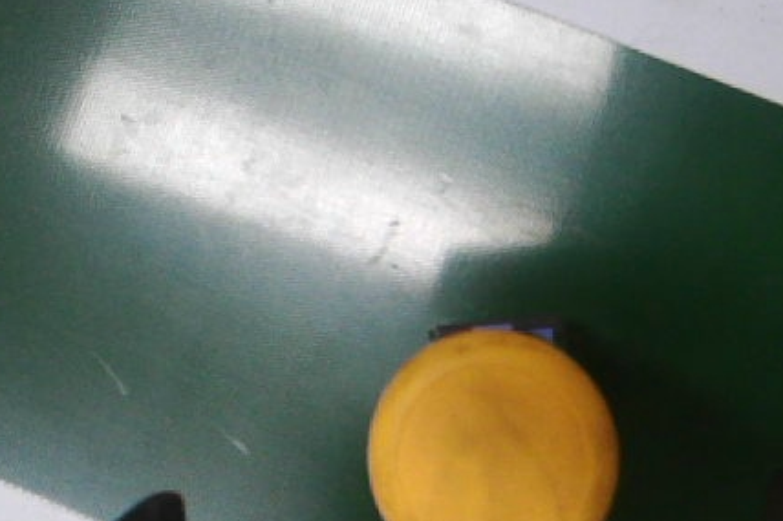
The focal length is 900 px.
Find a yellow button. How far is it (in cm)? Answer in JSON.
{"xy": [493, 439], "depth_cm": 13.7}
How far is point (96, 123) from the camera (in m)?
0.214
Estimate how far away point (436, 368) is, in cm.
14.1
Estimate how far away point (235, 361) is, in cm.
21.3
